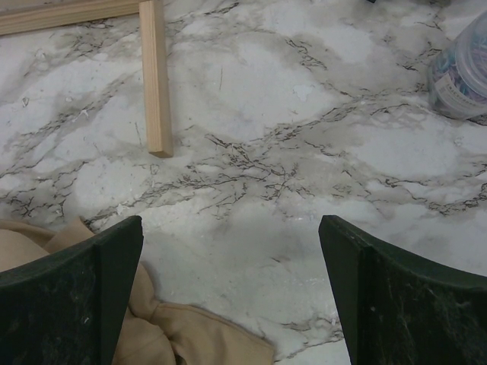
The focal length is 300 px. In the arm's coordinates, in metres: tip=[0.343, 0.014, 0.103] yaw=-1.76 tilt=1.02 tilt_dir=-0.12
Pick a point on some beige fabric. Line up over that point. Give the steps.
Beige fabric: at (161, 334)
Where the gripper would land: (247, 222)
Error right in the image ≈ -0.069 m
Error up in the image ≈ -0.087 m
Image right, in the arm's axes = (cos(yaw), sin(yaw)) = (cos(-1.76), sin(-1.76)) = (-0.188, -0.982)
Image up, in the arm's axes = (-sin(yaw), cos(yaw)) = (0.982, -0.188)
Move = error right × image right + error up × image up = -0.069 × (-0.188, -0.982) + (-0.087) × (0.982, -0.188) = (-0.072, 0.084) m
Goal = tip + move = (0.343, 0.014) + (-0.072, 0.084) = (0.271, 0.098) m
Distance to move = √((-0.072)² + 0.084²) = 0.111 m
Lined up to begin with (within 0.02 m)? 0.111 ≥ 0.02, so no
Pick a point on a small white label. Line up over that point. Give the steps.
Small white label: at (447, 90)
Where the gripper would land: (247, 222)
Error right in the image ≈ 0.145 m
Error up in the image ≈ 0.090 m
Image right, in the arm's axes = (cos(yaw), sin(yaw)) = (cos(-1.76), sin(-1.76)) = (-0.188, -0.982)
Image up, in the arm's axes = (-sin(yaw), cos(yaw)) = (0.982, -0.188)
Move = error right × image right + error up × image up = 0.145 × (-0.188, -0.982) + 0.090 × (0.982, -0.188) = (0.061, -0.159) m
Goal = tip + move = (0.343, 0.014) + (0.061, -0.159) = (0.404, -0.145) m
Distance to move = √(0.061² + (-0.159)²) = 0.170 m
Lined up to begin with (within 0.02 m)? 0.170 ≥ 0.02, so no
